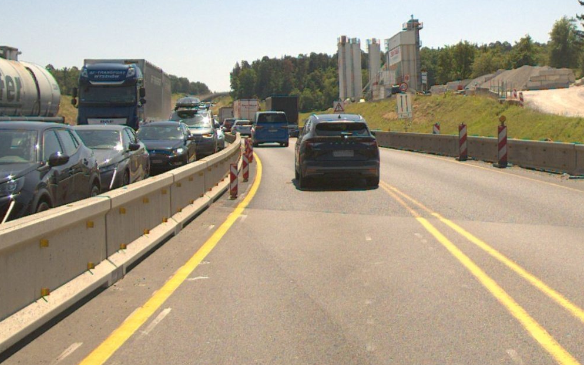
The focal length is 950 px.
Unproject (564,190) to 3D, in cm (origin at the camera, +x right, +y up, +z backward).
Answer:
(560, -16, -1913)

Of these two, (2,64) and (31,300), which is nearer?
(31,300)

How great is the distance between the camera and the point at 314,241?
12.3 metres

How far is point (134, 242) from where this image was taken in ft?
35.4

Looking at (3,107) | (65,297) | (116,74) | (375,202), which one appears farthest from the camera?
(116,74)

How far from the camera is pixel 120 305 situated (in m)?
8.39

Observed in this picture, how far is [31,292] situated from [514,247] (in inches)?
240

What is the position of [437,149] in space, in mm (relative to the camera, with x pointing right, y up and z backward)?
(5887, 1258, -38079)

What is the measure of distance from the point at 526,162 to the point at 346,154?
9113 millimetres

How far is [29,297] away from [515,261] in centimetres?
523

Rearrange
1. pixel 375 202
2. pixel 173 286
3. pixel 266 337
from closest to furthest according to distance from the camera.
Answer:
1. pixel 266 337
2. pixel 173 286
3. pixel 375 202

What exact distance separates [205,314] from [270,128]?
4301 cm

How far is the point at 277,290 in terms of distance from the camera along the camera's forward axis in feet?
29.1

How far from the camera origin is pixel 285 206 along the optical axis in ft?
56.0

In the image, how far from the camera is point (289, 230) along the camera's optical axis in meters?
13.5

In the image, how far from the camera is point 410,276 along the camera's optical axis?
9351 millimetres

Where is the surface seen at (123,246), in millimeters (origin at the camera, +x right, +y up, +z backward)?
(-1693, -608, -9843)

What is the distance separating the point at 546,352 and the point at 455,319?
110 cm

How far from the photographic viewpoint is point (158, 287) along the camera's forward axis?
923cm

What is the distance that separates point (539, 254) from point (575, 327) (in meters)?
3.75

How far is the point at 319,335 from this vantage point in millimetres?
6970

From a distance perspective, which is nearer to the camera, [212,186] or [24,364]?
[24,364]

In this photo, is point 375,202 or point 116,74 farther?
point 116,74
